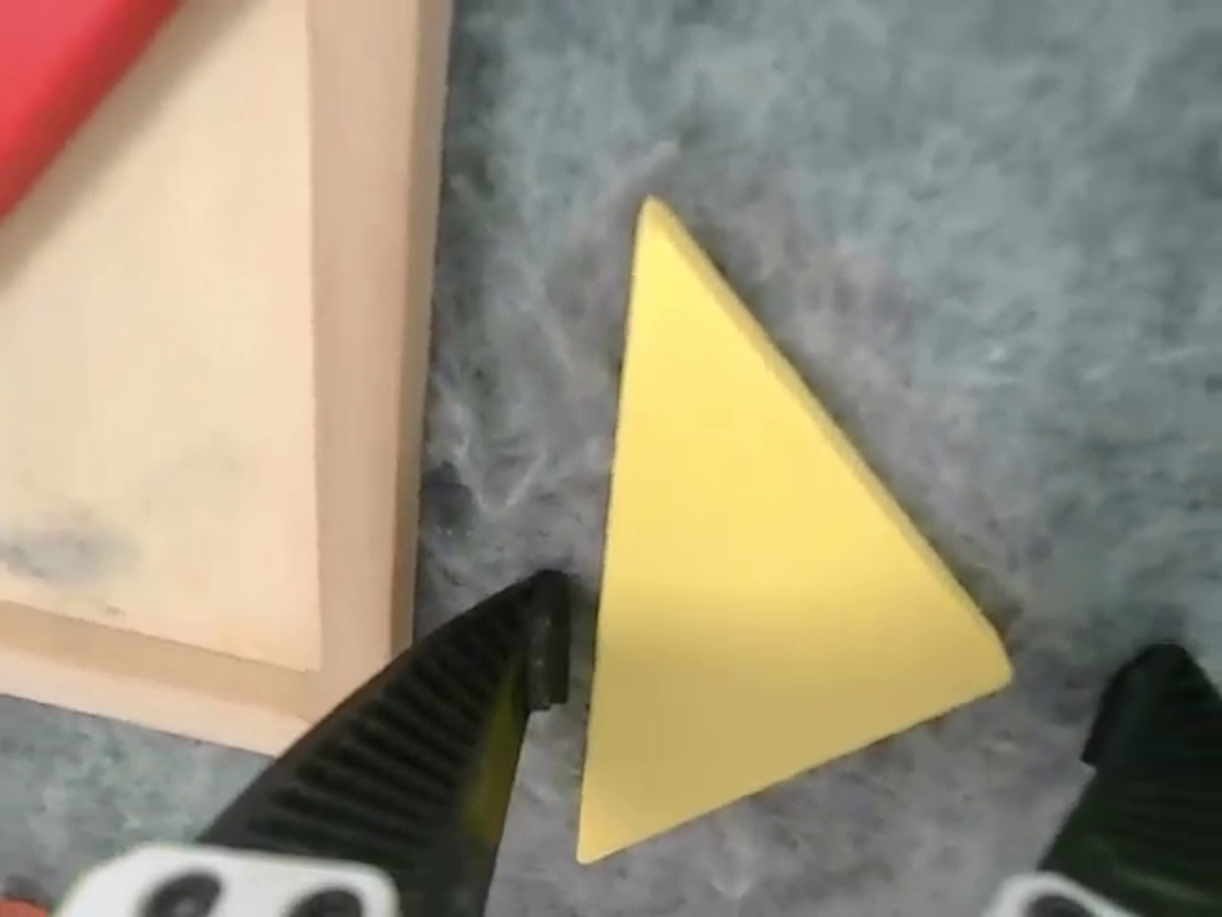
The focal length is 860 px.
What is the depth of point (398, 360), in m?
0.097
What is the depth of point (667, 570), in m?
0.110
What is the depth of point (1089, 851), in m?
0.079
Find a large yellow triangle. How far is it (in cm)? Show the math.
Position in the image: (787, 625)
Endpoints: (608, 530), (937, 560)
Apparent size = √((937 - 608)² + (560 - 530)²) = 330 px
Physical size ≈ 4.0 cm
Distance = focal length × physical size / apparent size = 860 × 4.0 / 330 = 10.4 cm
